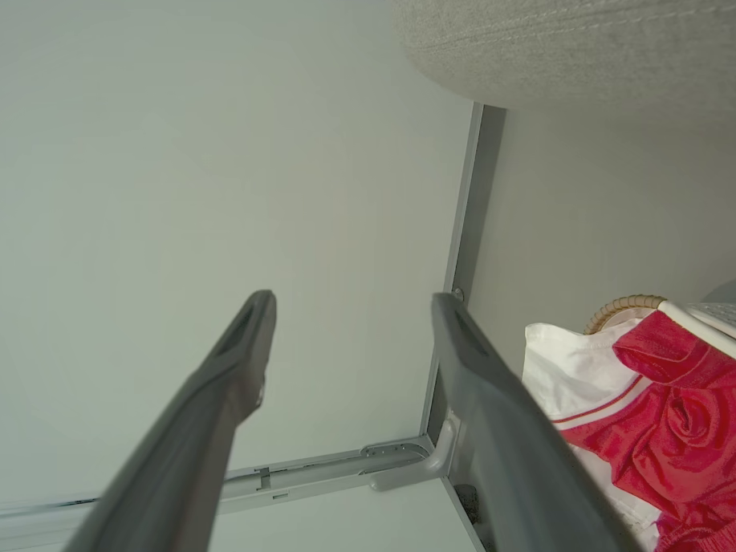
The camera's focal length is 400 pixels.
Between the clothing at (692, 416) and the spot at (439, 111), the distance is 54.1 centimetres.
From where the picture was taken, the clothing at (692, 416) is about 33.3 centimetres away.
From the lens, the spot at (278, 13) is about 54.8 centimetres away.
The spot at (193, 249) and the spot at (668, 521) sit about 71.0 centimetres from each other.
